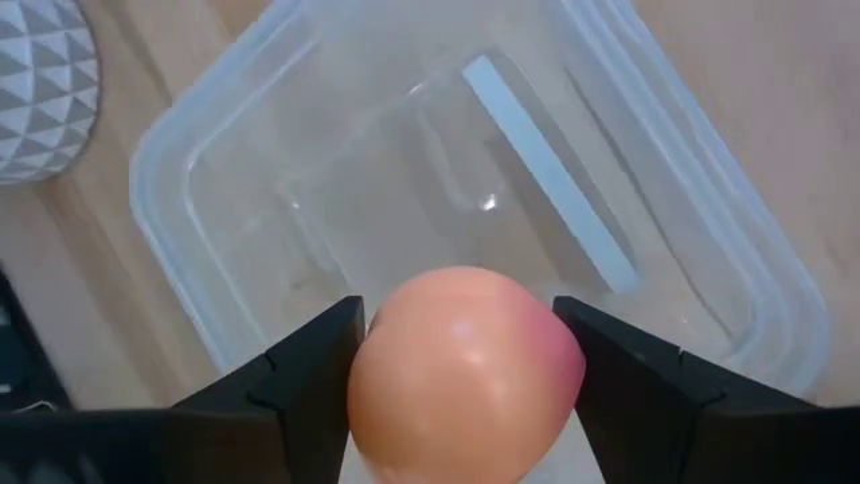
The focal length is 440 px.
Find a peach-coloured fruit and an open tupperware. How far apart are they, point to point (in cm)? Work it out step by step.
Peach-coloured fruit: pixel (462, 370), depth ~ 8.0 cm
Open tupperware: pixel (444, 188), depth ~ 19.5 cm
Gap across the image ~ 4.6 cm
Depth gap = 19.5 - 8.0 = 11.5 cm
Straight-line distance = sqrt(gap across the image**2 + depth gap**2) = sqrt(4.6**2 + 11.5**2) = 12.4 cm
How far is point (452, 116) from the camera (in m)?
0.19
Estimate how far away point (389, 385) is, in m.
0.08
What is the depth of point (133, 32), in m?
0.24
